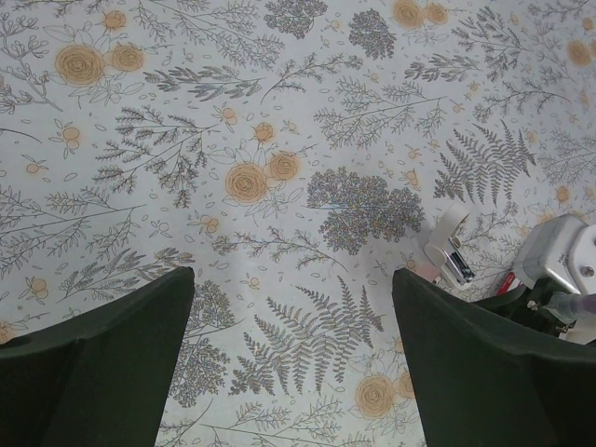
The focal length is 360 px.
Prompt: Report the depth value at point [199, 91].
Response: 34.8 centimetres.

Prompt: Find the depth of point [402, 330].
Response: 13.6 centimetres.

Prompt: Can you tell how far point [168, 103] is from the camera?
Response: 33.8 centimetres.

